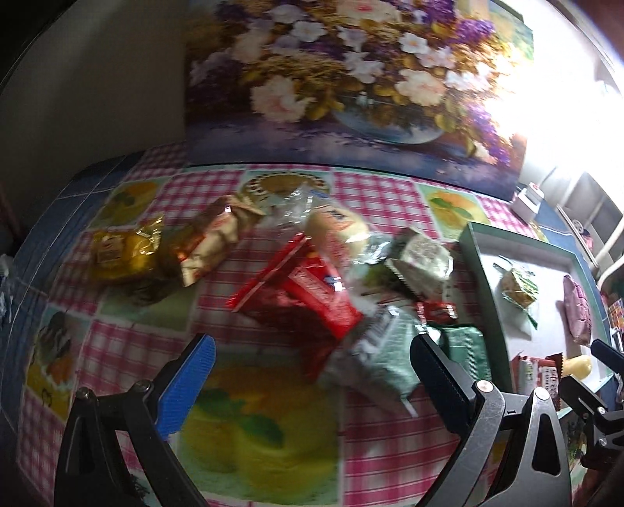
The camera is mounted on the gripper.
Q: please estimate depth for pixel (415, 270)
A: around 0.198 m
Q: From the camera, how far is pixel (458, 304)?
A: around 0.199 m
Q: Find the depth of pixel (341, 199).
A: around 0.280 m
Q: Could you estimate how far pixel (321, 412) is from the camera?
A: around 0.143 m
